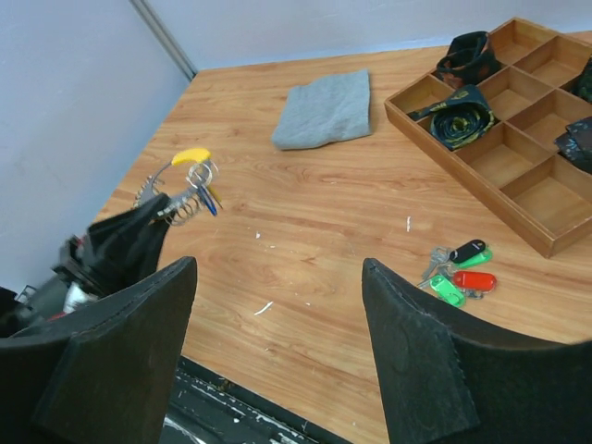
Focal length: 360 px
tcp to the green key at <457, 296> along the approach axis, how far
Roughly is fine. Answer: 13 centimetres.
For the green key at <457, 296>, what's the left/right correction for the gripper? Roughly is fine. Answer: 21 centimetres to the right.
